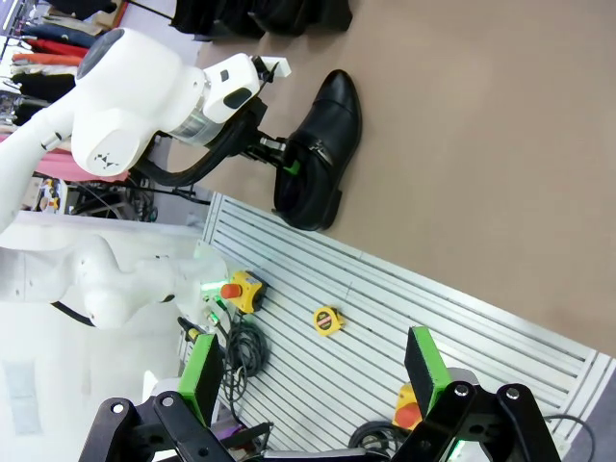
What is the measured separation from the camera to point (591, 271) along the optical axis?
0.33 m

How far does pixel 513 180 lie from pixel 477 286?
0.15 m

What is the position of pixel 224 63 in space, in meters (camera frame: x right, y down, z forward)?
(-0.100, -0.214, 0.381)

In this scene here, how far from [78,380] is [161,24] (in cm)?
373.6

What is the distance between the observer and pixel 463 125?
439 mm

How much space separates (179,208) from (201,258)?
1775 millimetres

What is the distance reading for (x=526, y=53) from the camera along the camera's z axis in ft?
1.22

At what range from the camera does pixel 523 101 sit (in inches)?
15.06

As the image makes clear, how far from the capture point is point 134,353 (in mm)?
1912

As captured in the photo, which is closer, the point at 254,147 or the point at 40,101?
the point at 254,147

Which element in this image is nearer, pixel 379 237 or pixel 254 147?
pixel 254 147

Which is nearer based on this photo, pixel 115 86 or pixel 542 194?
pixel 115 86

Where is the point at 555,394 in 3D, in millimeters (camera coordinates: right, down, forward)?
(414, 259, 433)

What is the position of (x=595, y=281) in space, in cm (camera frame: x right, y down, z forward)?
(35.3, 5.3, 32.1)

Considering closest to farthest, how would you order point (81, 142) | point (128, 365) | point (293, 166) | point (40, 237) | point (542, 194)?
point (81, 142)
point (542, 194)
point (293, 166)
point (40, 237)
point (128, 365)

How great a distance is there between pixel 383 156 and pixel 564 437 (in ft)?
1.89

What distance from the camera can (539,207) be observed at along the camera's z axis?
37.3 centimetres

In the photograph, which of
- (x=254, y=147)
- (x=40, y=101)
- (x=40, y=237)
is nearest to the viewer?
(x=254, y=147)

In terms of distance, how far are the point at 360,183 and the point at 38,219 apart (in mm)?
1703

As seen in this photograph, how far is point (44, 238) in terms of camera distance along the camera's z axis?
1410mm

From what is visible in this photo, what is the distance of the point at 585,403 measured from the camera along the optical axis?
1.292ft

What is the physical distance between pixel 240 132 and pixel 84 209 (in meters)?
3.48

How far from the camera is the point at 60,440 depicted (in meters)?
1.56
